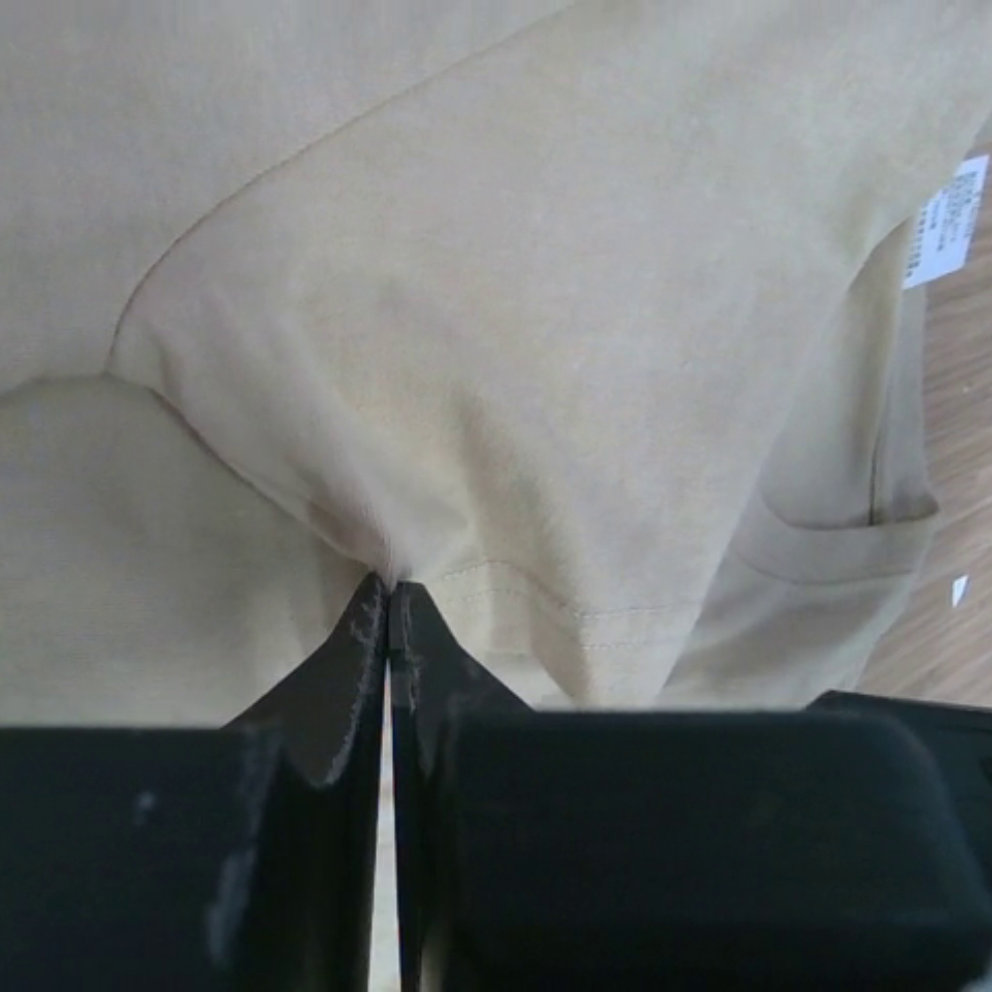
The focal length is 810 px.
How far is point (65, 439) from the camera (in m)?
0.13
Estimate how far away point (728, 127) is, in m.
0.17
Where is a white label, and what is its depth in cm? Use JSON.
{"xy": [943, 232], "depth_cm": 22.1}
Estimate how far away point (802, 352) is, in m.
0.21
